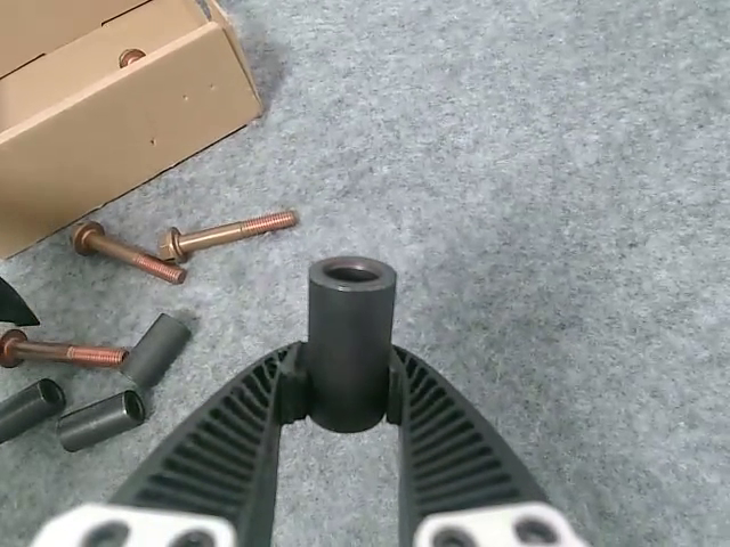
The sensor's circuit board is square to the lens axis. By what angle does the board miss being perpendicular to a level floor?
60 degrees
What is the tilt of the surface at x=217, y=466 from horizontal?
43 degrees
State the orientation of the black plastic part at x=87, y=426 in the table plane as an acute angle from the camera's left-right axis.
21 degrees
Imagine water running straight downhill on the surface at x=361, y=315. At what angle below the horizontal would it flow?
52 degrees
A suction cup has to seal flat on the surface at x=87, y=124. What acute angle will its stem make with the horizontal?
0 degrees
